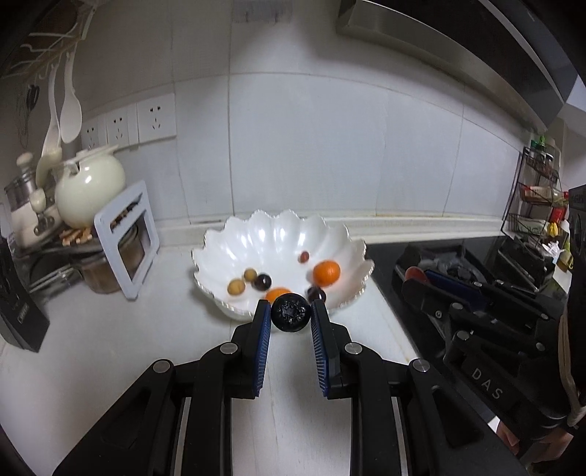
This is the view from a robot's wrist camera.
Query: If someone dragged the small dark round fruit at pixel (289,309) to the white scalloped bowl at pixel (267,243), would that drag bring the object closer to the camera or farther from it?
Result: farther
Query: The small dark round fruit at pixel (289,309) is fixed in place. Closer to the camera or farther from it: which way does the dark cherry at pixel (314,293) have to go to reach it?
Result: closer
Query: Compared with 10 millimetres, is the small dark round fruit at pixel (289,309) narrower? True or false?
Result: false
